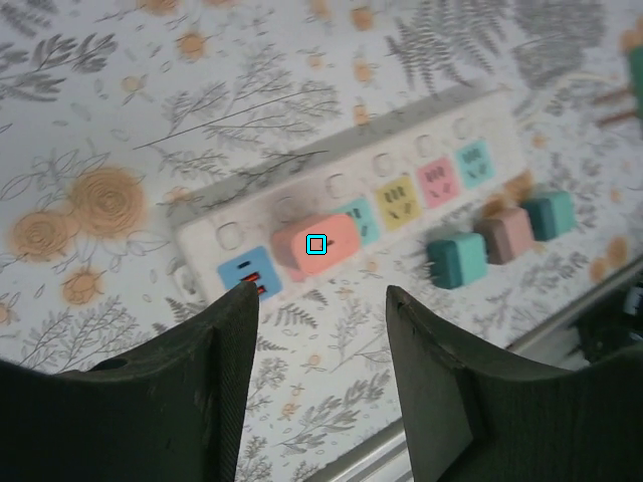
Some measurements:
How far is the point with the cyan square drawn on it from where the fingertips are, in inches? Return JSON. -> {"value_in": 3.3}
